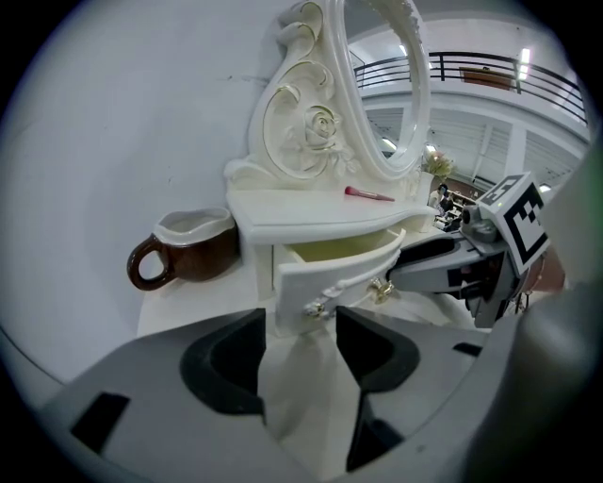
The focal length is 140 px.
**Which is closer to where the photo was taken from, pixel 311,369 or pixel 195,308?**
pixel 311,369

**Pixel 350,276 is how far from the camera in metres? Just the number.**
0.094

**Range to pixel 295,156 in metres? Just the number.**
0.189

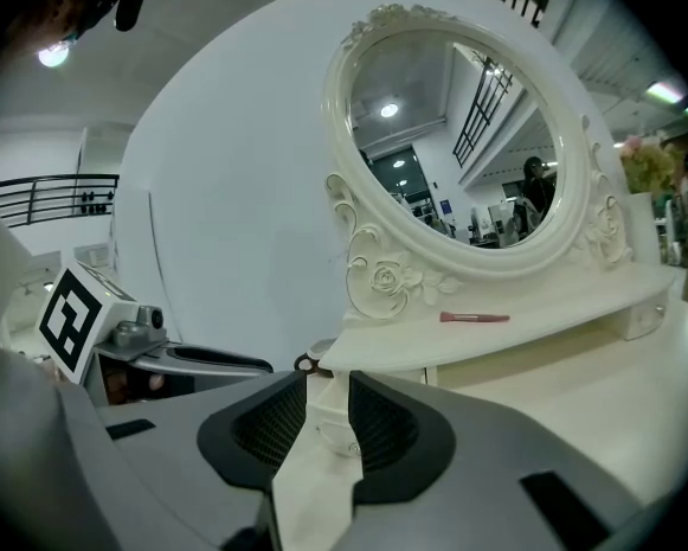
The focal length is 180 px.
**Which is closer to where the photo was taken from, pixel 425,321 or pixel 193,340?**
pixel 425,321

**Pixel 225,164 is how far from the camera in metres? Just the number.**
0.474

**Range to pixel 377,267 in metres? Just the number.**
0.336

